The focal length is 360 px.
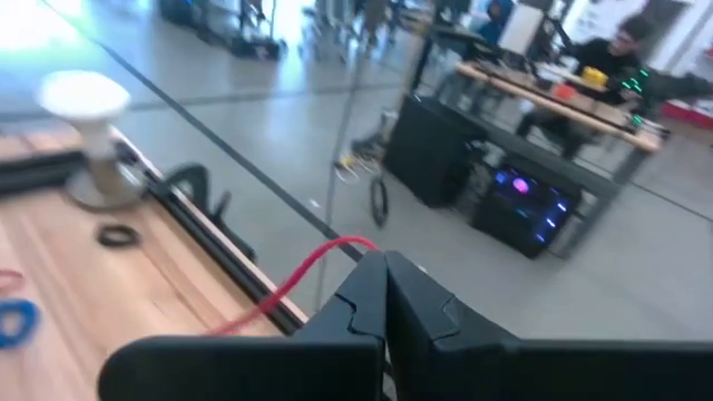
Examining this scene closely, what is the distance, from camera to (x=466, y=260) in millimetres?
2044

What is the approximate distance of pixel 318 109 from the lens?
3.423 m

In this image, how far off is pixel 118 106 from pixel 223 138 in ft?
7.190

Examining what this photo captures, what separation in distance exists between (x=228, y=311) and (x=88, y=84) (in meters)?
0.344

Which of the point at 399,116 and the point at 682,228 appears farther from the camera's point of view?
the point at 682,228

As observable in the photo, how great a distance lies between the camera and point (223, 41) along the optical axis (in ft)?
13.718

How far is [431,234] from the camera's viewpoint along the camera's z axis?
216.7cm

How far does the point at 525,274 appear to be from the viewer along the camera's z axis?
205.8 cm

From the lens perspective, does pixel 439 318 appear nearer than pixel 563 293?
Yes

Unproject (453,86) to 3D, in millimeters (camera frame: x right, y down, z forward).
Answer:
(706, -819, 2524)

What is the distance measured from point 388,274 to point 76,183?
61.6 cm

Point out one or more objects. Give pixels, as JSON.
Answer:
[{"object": "red rubber band", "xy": [291, 282]}]

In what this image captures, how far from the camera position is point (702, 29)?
302.3cm

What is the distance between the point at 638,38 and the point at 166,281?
270.3cm

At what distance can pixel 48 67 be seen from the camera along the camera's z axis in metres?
2.774

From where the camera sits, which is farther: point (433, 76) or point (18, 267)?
point (433, 76)

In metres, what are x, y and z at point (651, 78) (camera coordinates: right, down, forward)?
(1.766, -0.737, 2.112)

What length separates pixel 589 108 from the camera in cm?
207.4
